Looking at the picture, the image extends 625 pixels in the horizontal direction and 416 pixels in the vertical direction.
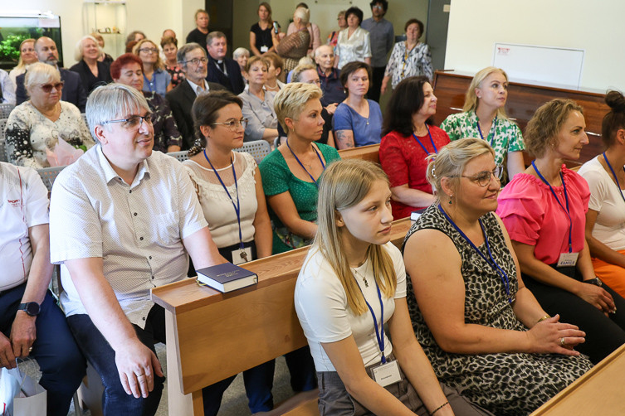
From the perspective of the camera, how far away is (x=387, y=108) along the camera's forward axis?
3310 mm

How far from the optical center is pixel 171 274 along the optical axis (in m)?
2.14

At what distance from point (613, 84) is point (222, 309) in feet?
14.8

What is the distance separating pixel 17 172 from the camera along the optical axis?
7.26 ft

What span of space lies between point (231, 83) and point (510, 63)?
2.74 metres

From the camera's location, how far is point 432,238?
1.88 m

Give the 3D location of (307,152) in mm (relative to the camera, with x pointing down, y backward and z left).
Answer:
(-272, -2780, 24)

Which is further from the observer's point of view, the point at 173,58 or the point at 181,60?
the point at 173,58

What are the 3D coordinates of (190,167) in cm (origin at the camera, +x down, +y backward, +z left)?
(-17, -244, 52)

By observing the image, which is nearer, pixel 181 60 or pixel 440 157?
pixel 440 157

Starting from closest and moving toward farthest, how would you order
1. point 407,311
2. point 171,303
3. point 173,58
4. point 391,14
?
point 171,303
point 407,311
point 173,58
point 391,14

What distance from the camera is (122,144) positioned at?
2.00m

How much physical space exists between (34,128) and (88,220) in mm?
1724

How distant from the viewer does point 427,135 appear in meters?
3.35

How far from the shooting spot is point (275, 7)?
10598mm

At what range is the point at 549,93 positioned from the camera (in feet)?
16.0

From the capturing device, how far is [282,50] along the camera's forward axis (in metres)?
7.32

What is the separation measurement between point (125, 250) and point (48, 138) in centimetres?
166

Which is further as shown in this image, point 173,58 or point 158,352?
point 173,58

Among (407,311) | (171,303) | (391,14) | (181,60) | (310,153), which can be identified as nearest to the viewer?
(171,303)

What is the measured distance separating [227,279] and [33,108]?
7.96ft

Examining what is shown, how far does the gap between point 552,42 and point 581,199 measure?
3.13 metres

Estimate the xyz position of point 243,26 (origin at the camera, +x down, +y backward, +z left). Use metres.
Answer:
(-3.66, -11.41, 1.38)
